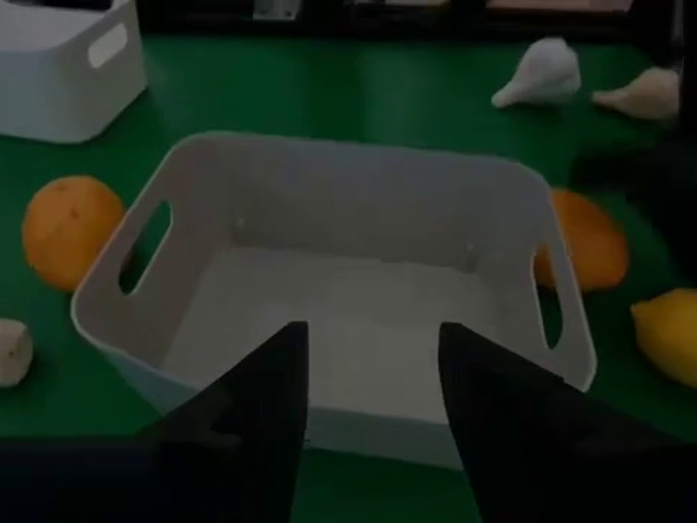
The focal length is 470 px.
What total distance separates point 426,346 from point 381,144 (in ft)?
0.66

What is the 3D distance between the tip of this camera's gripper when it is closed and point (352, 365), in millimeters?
154

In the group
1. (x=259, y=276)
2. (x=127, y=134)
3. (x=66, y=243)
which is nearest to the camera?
(x=66, y=243)

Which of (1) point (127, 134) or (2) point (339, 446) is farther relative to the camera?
(1) point (127, 134)

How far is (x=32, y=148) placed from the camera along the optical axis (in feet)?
1.26

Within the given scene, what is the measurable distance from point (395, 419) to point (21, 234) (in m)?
0.29

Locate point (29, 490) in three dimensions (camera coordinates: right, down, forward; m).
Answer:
(-0.024, 0.018, 0.035)

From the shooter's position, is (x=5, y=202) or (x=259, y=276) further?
(x=5, y=202)

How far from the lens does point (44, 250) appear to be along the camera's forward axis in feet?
0.82

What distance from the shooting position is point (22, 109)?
0.36 meters

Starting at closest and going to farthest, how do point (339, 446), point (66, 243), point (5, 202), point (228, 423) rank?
point (228, 423)
point (339, 446)
point (66, 243)
point (5, 202)

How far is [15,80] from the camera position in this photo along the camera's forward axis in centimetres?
34.3

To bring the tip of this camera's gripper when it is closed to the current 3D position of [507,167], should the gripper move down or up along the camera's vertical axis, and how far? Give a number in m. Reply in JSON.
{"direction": "up", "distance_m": 0.069}

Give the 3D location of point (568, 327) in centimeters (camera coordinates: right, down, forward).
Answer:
(8.6, 2.6, 18.5)

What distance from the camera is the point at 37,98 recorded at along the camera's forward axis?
1.154 ft

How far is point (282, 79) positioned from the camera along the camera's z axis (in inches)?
18.70

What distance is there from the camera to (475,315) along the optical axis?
282 millimetres

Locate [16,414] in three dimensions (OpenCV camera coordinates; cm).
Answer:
(-17.1, 7.9, 23.5)

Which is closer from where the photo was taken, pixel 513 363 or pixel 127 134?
pixel 513 363

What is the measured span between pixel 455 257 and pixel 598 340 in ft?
0.32

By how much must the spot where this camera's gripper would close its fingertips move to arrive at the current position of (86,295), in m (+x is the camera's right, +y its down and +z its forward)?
(-0.114, -0.006, 0.078)

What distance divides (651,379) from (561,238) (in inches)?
4.66

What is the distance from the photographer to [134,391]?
246 mm

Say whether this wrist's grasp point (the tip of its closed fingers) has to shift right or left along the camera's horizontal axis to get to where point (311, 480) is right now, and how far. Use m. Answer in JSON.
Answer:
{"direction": "left", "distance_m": 0.025}

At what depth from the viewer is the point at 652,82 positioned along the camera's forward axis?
400 millimetres

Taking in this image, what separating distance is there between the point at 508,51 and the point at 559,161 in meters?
0.21

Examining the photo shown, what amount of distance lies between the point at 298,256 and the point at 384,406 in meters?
0.11
